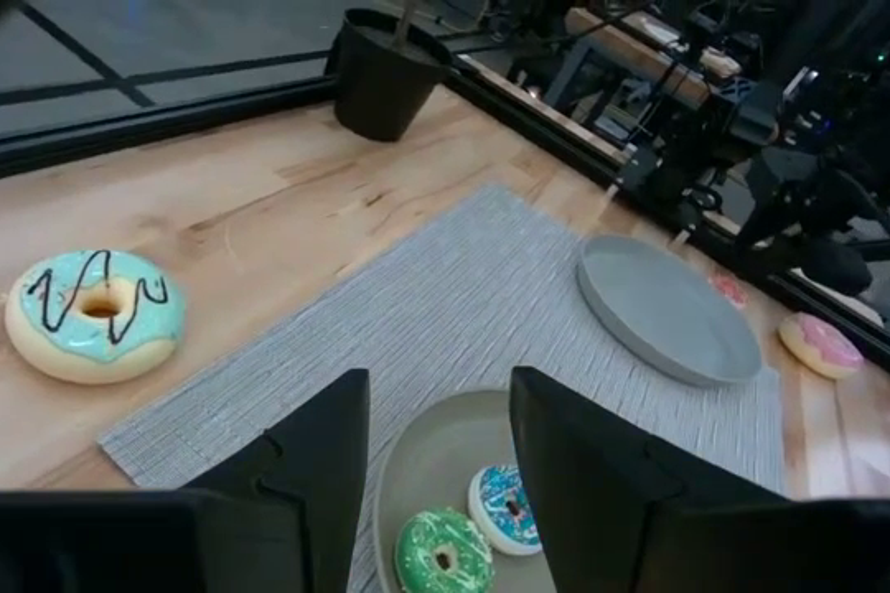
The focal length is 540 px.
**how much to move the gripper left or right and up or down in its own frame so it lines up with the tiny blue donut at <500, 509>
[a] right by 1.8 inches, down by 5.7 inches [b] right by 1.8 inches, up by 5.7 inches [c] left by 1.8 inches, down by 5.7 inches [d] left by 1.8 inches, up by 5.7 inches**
a

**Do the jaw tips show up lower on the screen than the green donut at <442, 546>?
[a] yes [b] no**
b

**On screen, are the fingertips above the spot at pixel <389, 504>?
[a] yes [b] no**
a

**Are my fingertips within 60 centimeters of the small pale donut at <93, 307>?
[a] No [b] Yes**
b

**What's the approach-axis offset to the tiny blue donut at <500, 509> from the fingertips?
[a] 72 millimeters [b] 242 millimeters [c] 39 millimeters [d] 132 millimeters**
d

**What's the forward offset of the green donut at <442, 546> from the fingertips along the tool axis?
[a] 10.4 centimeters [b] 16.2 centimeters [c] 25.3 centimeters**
a

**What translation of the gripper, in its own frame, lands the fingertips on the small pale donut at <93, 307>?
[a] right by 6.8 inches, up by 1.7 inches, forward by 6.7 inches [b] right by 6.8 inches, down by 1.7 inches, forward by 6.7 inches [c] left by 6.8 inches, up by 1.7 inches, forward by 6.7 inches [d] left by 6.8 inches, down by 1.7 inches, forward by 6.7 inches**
d

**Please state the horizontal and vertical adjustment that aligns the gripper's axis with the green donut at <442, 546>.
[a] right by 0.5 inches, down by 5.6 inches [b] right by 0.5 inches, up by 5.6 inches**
a

